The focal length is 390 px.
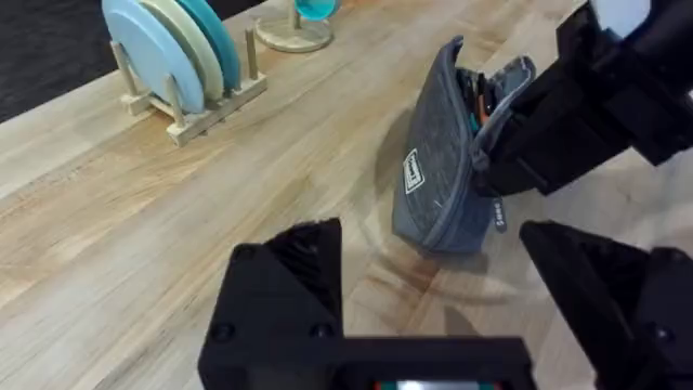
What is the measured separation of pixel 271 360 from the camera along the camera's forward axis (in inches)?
3.70

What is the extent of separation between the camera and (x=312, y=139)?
0.405m

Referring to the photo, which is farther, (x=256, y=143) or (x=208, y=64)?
(x=256, y=143)

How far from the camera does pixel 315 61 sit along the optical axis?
49.5cm

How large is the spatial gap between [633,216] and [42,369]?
1.647 ft

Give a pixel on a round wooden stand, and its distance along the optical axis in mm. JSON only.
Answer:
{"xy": [299, 23], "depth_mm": 518}

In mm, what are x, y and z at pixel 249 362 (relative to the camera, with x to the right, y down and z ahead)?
(-22, 39, 94)

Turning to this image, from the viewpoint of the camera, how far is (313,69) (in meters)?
0.482

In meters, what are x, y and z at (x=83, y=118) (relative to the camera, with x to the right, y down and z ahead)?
(-0.256, -0.079, 0.388)

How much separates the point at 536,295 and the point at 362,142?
214mm

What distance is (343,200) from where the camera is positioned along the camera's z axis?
1.177ft

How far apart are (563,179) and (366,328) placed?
0.536 ft

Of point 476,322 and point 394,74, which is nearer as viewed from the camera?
point 476,322

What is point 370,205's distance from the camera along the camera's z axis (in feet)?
1.176

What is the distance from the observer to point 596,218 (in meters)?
0.379

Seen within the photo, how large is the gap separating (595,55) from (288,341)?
0.660 feet

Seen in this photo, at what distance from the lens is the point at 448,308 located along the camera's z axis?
0.303 meters

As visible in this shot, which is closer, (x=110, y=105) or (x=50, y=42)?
(x=110, y=105)

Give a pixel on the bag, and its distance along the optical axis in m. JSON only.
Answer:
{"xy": [440, 184], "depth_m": 0.299}
